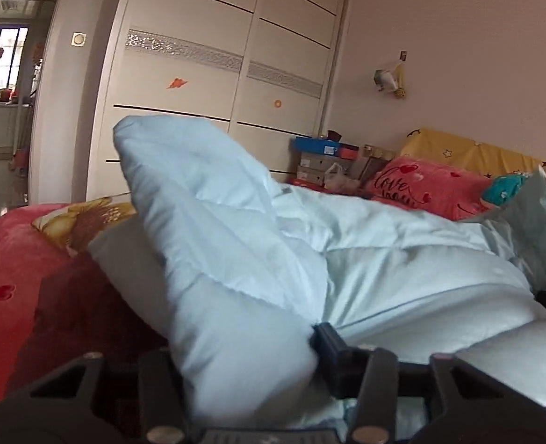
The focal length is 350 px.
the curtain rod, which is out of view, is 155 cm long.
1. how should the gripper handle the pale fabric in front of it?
pinch a good fold of the soft fabric and lift it slowly so it doesn't snag or slip.
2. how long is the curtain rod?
155 cm
3. Of the spot at (370, 14) and the spot at (89, 109), which one is farther from the camera? Format: JSON
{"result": "spot at (370, 14)"}
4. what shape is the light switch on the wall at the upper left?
it looks roughly square.
5. How far does the camera sit from the red blanket at (5, 280)? (Unit: feet) Format: JSON
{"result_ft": 1.3}
6. Of the spot at (375, 68) and the spot at (492, 132), which one is farther from the camera? Format: JSON
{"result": "spot at (375, 68)"}
7. What is the depth value of the white wardrobe at (225, 41)? (Unit: feet) Format: JSON
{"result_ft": 6.6}
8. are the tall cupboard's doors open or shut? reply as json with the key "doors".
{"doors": "shut"}
